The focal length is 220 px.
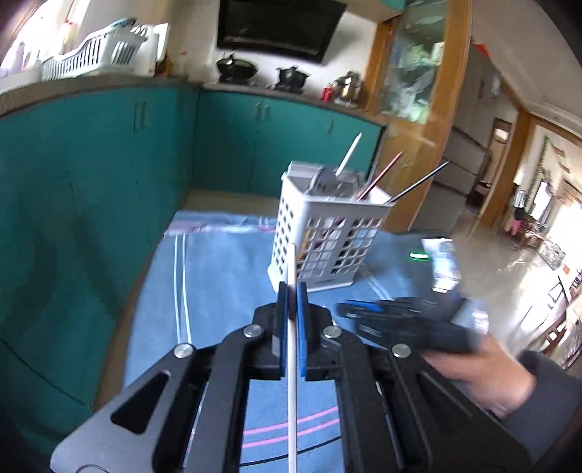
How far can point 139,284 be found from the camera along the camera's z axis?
0.759 metres

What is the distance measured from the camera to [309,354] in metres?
0.070

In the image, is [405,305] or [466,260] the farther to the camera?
[466,260]

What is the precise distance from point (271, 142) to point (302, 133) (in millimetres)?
217

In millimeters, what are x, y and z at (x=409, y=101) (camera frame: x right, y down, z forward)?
(783, -858, 1150)

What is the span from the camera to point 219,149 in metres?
1.386

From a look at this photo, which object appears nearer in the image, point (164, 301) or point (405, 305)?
point (405, 305)

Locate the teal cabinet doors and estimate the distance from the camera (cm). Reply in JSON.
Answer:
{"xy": [110, 152], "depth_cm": 45.3}

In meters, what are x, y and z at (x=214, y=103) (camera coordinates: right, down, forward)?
(-0.491, -0.816, 1.204)

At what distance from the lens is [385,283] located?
377 mm

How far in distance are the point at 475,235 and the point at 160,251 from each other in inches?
134.44

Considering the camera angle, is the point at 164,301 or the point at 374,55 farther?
the point at 374,55

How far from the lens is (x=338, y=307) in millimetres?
289

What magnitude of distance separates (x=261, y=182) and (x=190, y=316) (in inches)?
55.04

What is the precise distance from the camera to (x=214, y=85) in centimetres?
112.3

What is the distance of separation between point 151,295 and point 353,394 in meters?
0.294

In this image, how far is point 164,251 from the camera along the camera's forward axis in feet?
1.070

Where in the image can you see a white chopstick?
(292, 349)

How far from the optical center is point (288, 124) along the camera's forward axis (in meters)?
1.354
